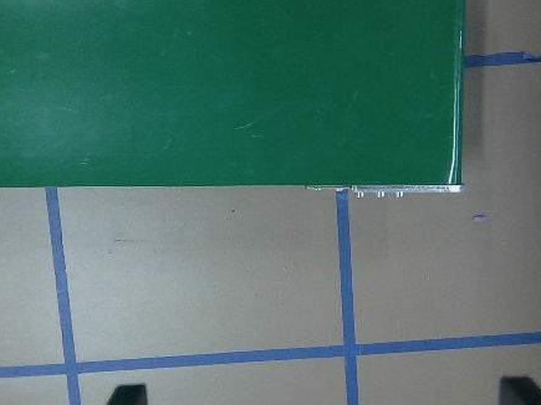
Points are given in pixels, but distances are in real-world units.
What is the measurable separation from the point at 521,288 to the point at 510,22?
22.3 cm

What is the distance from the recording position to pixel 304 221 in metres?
0.486

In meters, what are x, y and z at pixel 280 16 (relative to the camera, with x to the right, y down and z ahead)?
(0.007, -0.129, 0.393)

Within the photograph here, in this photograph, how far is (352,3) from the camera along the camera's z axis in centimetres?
39.0

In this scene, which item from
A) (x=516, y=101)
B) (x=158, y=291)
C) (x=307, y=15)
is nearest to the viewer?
(x=307, y=15)

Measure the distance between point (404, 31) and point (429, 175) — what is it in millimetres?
103

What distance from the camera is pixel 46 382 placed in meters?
0.516

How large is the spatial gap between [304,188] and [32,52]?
23.0 cm

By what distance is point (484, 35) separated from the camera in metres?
0.457

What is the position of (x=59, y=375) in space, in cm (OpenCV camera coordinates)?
(-18.6, 15.2, 51.5)

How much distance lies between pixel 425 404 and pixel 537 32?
330 mm

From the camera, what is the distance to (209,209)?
0.486 m

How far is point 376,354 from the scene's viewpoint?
50.4cm

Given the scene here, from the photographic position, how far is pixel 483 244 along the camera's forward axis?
0.485 m

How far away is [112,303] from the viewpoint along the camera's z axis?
0.503m

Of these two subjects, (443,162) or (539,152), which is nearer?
(443,162)

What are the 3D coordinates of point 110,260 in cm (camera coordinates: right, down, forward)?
(-13.7, 4.9, 49.6)

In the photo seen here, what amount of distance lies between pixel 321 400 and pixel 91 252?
9.36 inches

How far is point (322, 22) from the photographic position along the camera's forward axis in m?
0.393

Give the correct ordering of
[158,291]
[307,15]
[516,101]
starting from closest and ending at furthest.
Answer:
[307,15] → [516,101] → [158,291]

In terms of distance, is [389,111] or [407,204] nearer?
[389,111]

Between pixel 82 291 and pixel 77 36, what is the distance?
8.64 inches
